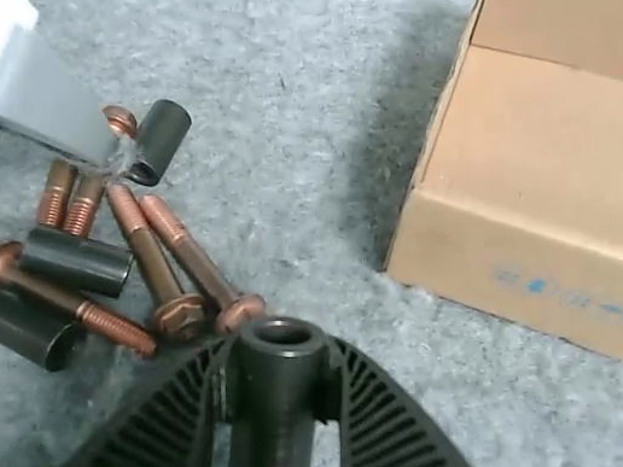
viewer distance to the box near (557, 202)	0.217 m
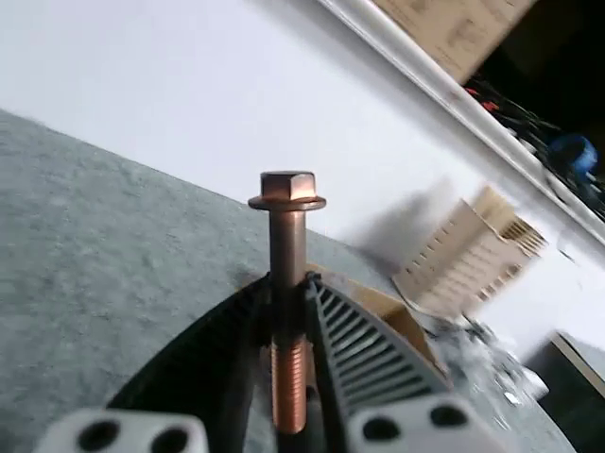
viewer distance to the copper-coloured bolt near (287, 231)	0.109 m
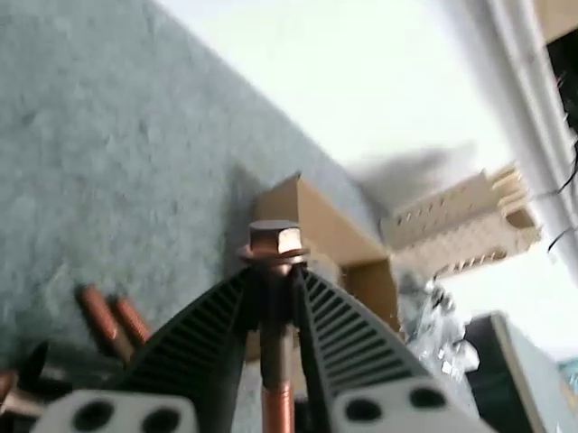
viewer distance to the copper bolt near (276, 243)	0.111 m
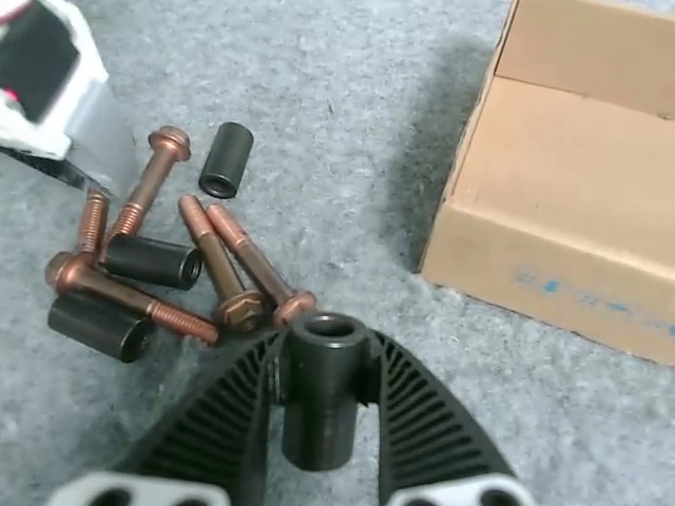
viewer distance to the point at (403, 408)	0.096 m
